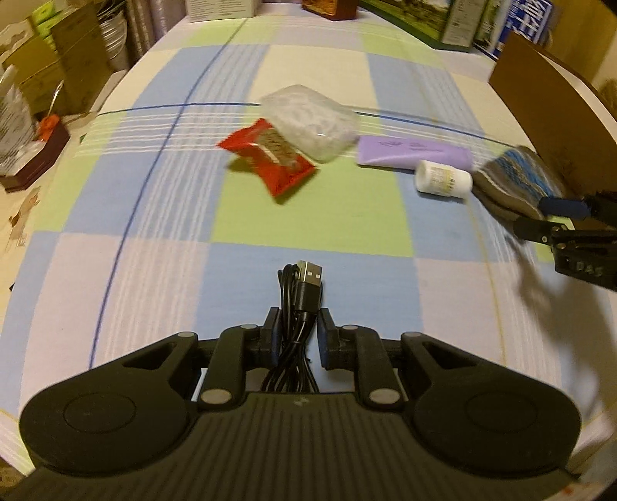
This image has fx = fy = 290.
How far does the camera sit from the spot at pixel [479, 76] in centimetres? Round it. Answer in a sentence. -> The distance from the camera to the spot at pixel [479, 76] is 38cm.
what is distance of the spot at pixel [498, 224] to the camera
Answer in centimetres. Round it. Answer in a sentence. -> The camera depth at the spot at pixel [498, 224] is 22cm.
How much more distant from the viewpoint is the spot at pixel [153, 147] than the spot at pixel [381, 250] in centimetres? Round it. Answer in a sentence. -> How much farther the spot at pixel [153, 147] is than the spot at pixel [381, 250] from the camera: 4cm.
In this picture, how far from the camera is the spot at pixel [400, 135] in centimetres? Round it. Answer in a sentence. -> The z-distance from the camera to the spot at pixel [400, 135] is 27cm.
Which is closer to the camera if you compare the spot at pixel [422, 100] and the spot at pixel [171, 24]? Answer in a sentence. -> Of the spot at pixel [171, 24] and the spot at pixel [422, 100], the one nearer the lens is the spot at pixel [422, 100].
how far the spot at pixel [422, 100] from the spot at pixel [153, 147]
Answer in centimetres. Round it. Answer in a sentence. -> Measured in 3D, the distance from the spot at pixel [422, 100] to the spot at pixel [153, 147] is 32cm.
